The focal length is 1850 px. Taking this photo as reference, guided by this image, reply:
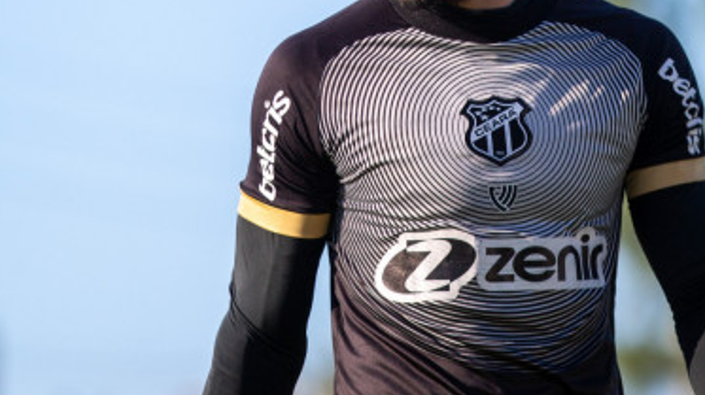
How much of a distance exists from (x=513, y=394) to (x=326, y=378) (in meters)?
36.0

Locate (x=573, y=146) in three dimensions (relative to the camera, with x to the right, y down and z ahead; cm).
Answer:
(46, -11, 385)

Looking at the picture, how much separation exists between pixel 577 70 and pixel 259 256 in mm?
789

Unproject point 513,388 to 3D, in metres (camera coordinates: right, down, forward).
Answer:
(0.33, 0.39, 3.76)

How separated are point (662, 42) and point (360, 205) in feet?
2.56

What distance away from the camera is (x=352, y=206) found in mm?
3931

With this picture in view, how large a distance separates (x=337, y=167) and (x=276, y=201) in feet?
0.49

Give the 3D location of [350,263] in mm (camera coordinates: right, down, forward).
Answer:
(-4, 140, 3934)

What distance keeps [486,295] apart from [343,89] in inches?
21.4

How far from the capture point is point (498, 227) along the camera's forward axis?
3785 mm

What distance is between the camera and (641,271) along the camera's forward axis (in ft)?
103

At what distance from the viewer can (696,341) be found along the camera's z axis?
12.9ft

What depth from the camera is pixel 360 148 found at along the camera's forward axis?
3897 mm

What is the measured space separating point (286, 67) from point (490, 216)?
571 millimetres

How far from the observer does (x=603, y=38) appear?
4.01 meters

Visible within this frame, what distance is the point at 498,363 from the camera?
3.77 m

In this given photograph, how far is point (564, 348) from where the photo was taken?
12.5 ft

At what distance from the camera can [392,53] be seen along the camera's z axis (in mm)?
3970
